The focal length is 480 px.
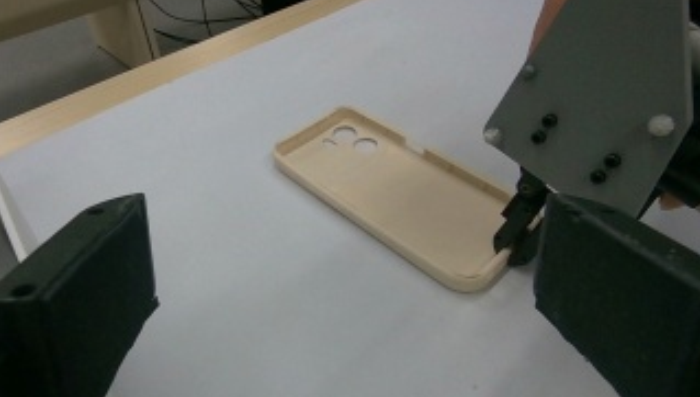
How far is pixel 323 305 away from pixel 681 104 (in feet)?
0.568

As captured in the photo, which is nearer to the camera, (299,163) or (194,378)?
(194,378)

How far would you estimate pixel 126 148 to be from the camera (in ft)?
1.165

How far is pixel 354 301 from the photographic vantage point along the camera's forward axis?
0.831 feet

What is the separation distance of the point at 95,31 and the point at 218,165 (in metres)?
2.024

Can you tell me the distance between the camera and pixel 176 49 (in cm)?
190.7

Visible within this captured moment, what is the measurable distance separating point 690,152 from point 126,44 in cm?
194.9

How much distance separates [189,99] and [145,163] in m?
0.090

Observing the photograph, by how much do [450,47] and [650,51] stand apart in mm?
325

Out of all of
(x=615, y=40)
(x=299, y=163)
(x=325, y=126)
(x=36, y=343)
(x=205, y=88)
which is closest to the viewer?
(x=36, y=343)

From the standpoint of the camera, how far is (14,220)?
0.571 ft

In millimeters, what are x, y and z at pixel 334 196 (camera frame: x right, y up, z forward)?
(-11, 2, 305)

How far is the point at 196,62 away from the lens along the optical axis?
504 millimetres

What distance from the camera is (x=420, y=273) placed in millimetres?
269

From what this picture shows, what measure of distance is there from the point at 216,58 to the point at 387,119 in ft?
0.779

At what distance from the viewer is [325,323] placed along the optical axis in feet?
0.798

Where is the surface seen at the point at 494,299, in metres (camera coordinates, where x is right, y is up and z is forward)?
(0.074, -0.052, 0.257)

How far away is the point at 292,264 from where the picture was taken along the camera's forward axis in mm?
271

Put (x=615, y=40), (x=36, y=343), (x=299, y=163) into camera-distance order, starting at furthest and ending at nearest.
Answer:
(x=299, y=163) > (x=615, y=40) > (x=36, y=343)

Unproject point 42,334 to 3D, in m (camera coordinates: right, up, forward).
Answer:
(-0.041, -0.018, 0.061)

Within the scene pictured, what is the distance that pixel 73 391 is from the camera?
67 mm

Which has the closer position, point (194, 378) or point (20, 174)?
point (194, 378)

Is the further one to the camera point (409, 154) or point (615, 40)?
point (409, 154)
